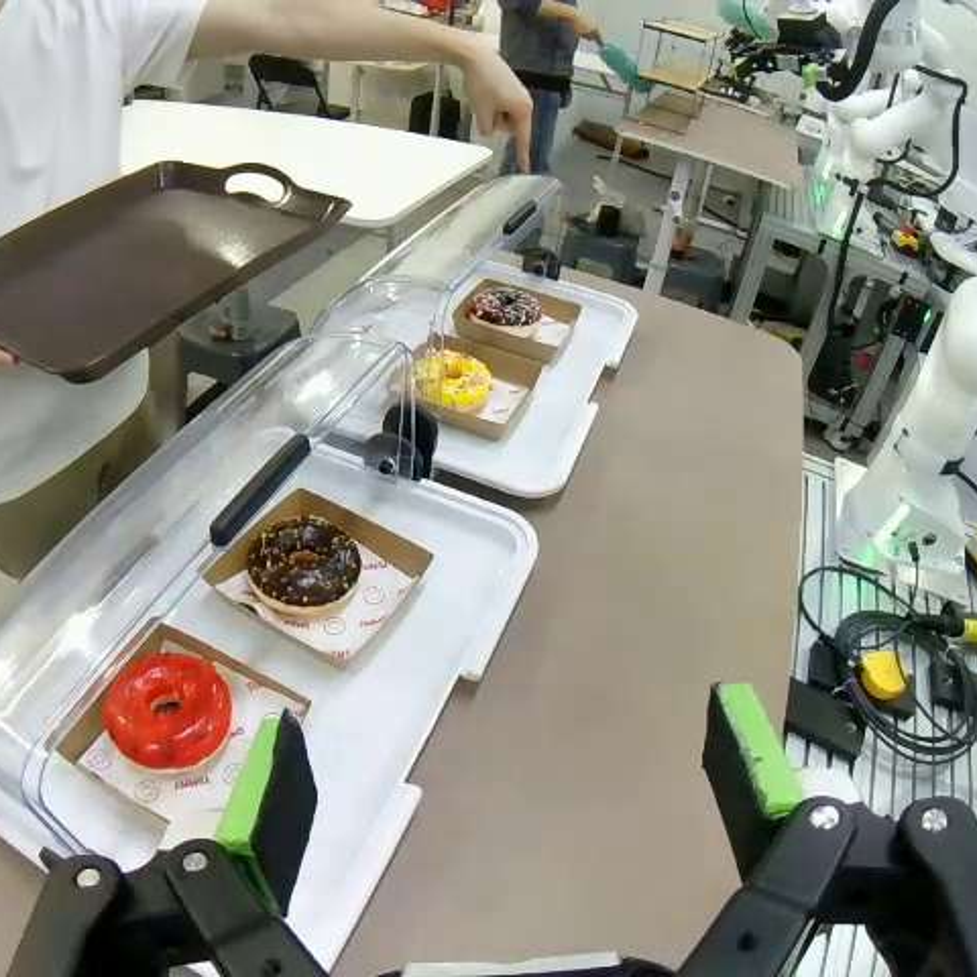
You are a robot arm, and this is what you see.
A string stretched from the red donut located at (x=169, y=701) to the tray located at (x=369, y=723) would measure 0.143 metres.
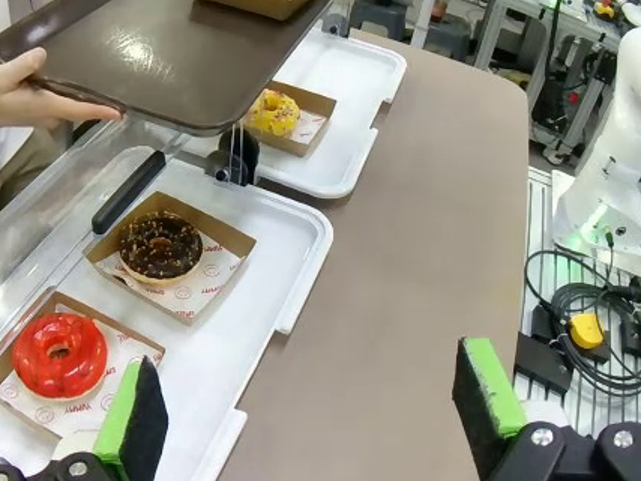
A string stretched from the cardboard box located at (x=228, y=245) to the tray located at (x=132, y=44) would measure 0.244 metres.
